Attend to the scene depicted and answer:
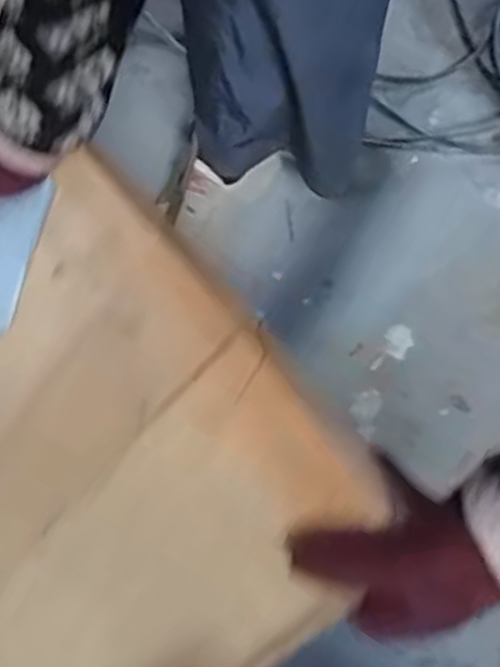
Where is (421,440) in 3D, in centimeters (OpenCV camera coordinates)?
(17.1, 10.8, 77.9)

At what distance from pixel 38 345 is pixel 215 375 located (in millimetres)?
139

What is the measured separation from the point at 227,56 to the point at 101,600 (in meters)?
0.452

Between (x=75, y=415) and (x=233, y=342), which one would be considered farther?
(x=75, y=415)

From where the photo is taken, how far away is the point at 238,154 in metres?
0.769

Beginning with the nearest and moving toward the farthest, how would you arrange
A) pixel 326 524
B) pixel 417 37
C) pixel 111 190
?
pixel 326 524, pixel 111 190, pixel 417 37

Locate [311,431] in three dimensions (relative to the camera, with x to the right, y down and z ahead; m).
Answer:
(0.033, 0.054, 0.420)

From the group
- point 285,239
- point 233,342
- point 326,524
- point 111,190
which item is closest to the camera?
point 326,524

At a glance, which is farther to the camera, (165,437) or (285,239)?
(285,239)

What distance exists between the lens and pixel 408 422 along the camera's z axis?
0.790m

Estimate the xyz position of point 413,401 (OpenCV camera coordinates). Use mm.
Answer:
(167, 71, 800)

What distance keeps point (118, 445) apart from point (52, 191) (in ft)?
0.569

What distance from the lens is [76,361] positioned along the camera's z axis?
487 millimetres

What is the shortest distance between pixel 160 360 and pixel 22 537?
16.6cm

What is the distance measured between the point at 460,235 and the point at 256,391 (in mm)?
542

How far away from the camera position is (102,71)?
453mm

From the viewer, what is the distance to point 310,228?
889mm

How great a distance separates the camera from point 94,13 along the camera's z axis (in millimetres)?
424

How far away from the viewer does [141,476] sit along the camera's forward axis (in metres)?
0.455

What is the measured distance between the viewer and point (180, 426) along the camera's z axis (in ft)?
1.460

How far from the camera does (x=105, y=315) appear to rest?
47.5cm

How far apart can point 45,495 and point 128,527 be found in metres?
0.079

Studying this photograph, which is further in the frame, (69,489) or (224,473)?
(69,489)
